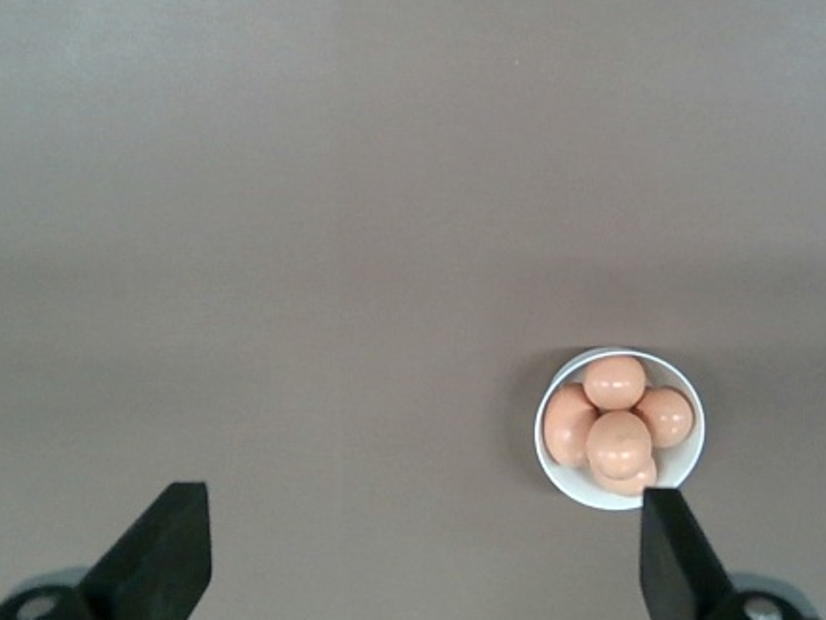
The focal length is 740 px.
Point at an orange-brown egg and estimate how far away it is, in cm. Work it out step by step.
Location: (617, 445)
Endpoints: (618, 411), (618, 478)
Apparent size = 478 - 411 = 67 px
True size ≈ 4.3 cm
Distance from the camera = focal length · true size / apparent size = 740 · 4.3 / 67 = 47.5 cm
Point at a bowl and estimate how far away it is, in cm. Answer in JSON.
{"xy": [676, 461], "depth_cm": 51.6}
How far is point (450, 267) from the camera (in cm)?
53.5
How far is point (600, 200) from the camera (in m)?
0.527
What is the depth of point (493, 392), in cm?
55.3
